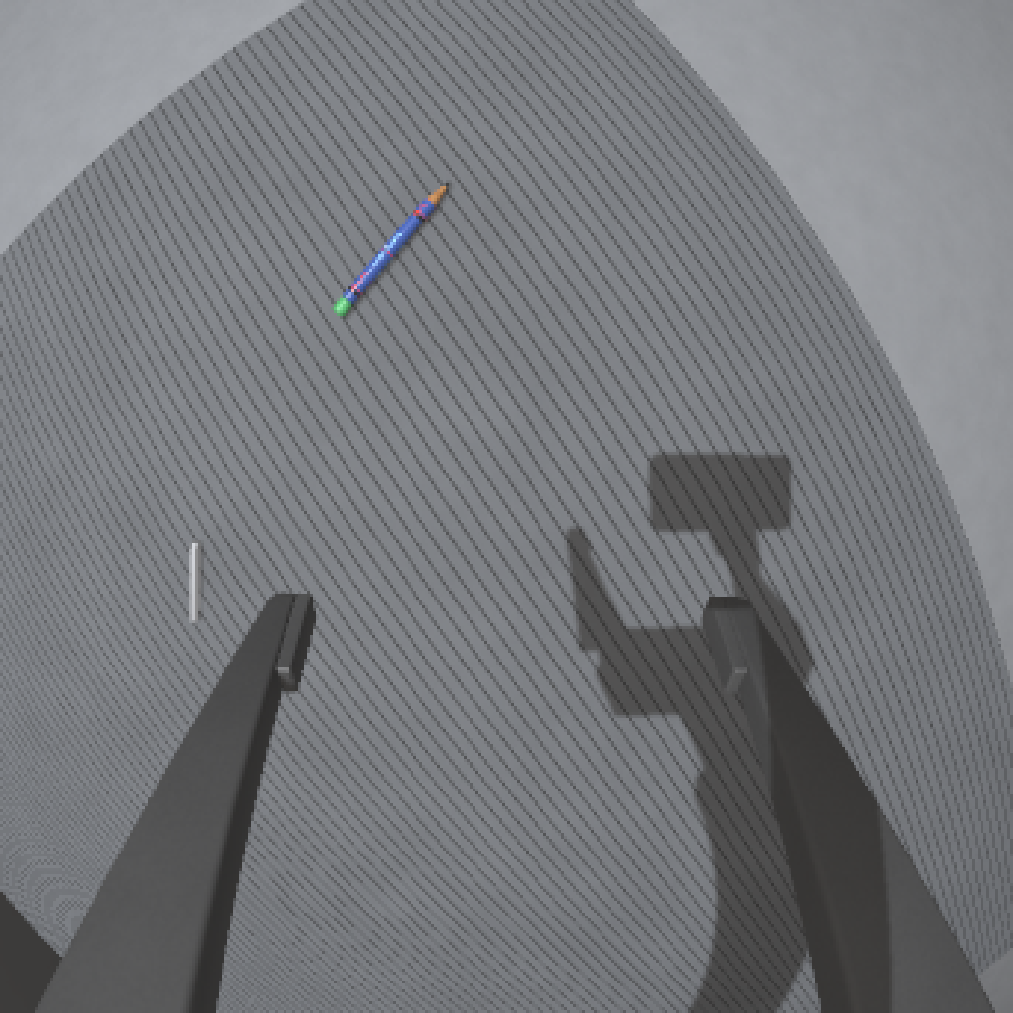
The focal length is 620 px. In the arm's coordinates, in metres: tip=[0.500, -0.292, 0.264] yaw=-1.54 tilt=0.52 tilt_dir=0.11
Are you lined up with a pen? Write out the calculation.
Pen: pixel (388, 252)
Going straight down, the gripper lands at: (508, 483)
Gap right in the picture ≈ -0.064 m
Gap up in the picture ≈ 0.120 m
Picture right, in the arm's axes = (cos(yaw), sin(yaw)) = (cos(-1.54), sin(-1.54)) = (0.031, -1.000)
Picture up, in the arm's axes = (-sin(yaw), cos(yaw)) = (1.000, 0.031)
Move = gap right × picture right + gap up × picture up = -0.064 × (0.031, -1.000) + 0.120 × (1.000, 0.031) = (0.118, 0.068) m
Target = tip + move = (0.500, -0.292) + (0.118, 0.068) = (0.618, -0.224) m
Distance to move = √(0.118² + 0.068²) = 0.136 m
Lined up (within 0.02 m)? 0.136 ≥ 0.02, so no
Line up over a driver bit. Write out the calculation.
Driver bit: pixel (193, 580)
Going straight down, the gripper lands at: (508, 483)
Gap right in the picture ≈ -0.180 m
Gap up in the picture ≈ -0.058 m
Picture right, in the arm's axes = (cos(yaw), sin(yaw)) = (cos(-1.54), sin(-1.54)) = (0.031, -1.000)
Picture up, in the arm's axes = (-sin(yaw), cos(yaw)) = (1.000, 0.031)
Move = gap right × picture right + gap up × picture up = -0.180 × (0.031, -1.000) + (-0.058) × (1.000, 0.031) = (-0.064, 0.178) m
Target = tip + move = (0.500, -0.292) + (-0.064, 0.178) = (0.436, -0.114) m
Distance to move = √((-0.064)² + 0.178²) = 0.189 m
Already lined up (within 0.02 m)? 0.189 ≥ 0.02, so no
